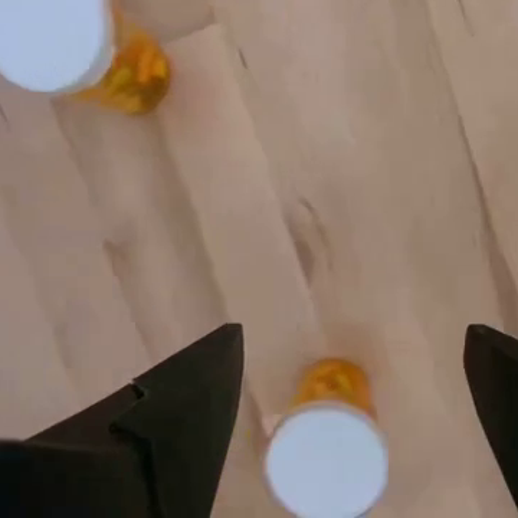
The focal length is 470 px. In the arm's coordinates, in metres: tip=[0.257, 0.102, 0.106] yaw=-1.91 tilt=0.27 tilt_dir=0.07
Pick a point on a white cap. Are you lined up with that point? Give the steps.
White cap: at (327, 448)
Where the gripper would land: (365, 275)
Gap right in the image ≈ -0.011 m
Gap up in the image ≈ -0.045 m
Image right, in the arm's axes = (cos(yaw), sin(yaw)) = (cos(-1.91), sin(-1.91)) = (-0.333, -0.943)
Image up, in the arm's axes = (-sin(yaw), cos(yaw)) = (0.943, -0.333)
Move = gap right · image right + gap up · image up = -0.011 · (-0.333, -0.943) + (-0.045) · (0.943, -0.333) = (-0.039, 0.025) m
Goal = tip + move = (0.257, 0.102) + (-0.039, 0.025) = (0.218, 0.127) m
Length of the move = √((-0.039)² + 0.025²) = 0.046 m
Lined up (within 0.02 m)? 0.046 ≥ 0.02, so no
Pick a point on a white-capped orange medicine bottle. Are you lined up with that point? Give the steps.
White-capped orange medicine bottle: at (65, 45)
Where the gripper would land: (365, 275)
Gap right in the image ≈ -0.095 m
Gap up in the image ≈ 0.082 m
Image right, in the arm's axes = (cos(yaw), sin(yaw)) = (cos(-1.91), sin(-1.91)) = (-0.333, -0.943)
Image up, in the arm's axes = (-sin(yaw), cos(yaw)) = (0.943, -0.333)
Move = gap right · image right + gap up · image up = -0.095 · (-0.333, -0.943) + 0.082 · (0.943, -0.333) = (0.109, 0.062) m
Goal = tip + move = (0.257, 0.102) + (0.109, 0.062) = (0.366, 0.164) m
Length of the move = √(0.109² + 0.062²) = 0.125 m
Lined up (within 0.02 m)? 0.125 ≥ 0.02, so no
